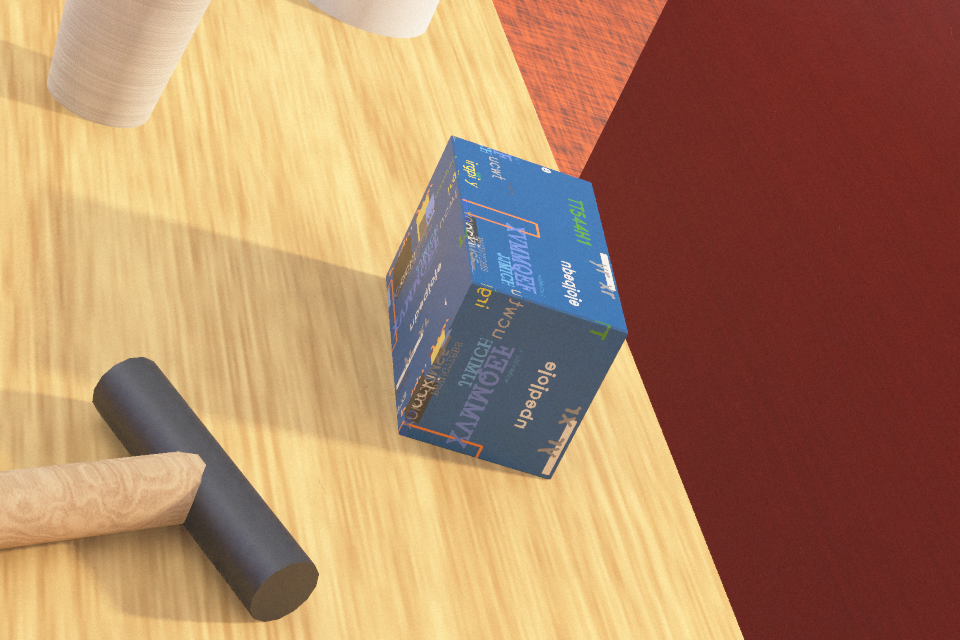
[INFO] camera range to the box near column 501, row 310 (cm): 86.1
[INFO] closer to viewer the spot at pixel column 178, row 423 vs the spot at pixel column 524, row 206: spot at pixel column 178, row 423
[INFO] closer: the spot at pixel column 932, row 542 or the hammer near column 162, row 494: hammer near column 162, row 494
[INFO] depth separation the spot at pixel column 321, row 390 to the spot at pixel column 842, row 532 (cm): 60.9
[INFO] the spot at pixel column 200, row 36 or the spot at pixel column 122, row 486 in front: spot at pixel column 122, row 486
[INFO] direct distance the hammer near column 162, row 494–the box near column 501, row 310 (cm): 16.5
